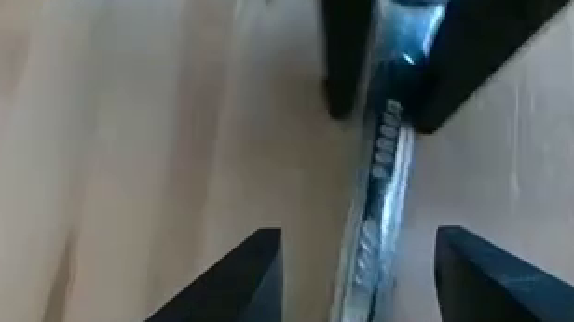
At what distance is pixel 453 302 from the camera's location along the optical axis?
0.095 metres

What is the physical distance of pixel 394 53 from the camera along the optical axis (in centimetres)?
14.2

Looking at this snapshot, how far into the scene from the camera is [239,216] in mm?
126

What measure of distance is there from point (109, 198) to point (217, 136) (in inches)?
1.02

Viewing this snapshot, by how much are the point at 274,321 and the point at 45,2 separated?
0.094m

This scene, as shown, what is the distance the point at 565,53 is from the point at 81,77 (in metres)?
0.120

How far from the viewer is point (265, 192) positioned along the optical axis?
5.08 inches

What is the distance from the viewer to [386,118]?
0.441ft

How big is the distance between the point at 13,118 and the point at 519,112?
0.378 ft

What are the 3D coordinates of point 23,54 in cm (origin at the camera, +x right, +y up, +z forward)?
(-5.8, 2.3, 13.4)

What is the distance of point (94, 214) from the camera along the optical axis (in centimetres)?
12.3

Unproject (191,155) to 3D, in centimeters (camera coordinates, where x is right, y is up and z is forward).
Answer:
(-2.0, 0.1, 13.0)

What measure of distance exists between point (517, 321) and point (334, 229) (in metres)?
0.058

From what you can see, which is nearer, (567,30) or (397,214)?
(397,214)

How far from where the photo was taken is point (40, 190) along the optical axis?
0.404 feet

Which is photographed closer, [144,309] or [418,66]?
[144,309]

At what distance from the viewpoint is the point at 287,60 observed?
142 mm

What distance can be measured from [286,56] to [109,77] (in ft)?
0.133

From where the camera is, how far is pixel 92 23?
0.455 ft

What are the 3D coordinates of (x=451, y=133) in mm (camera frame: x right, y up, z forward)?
(39, 7, 140)
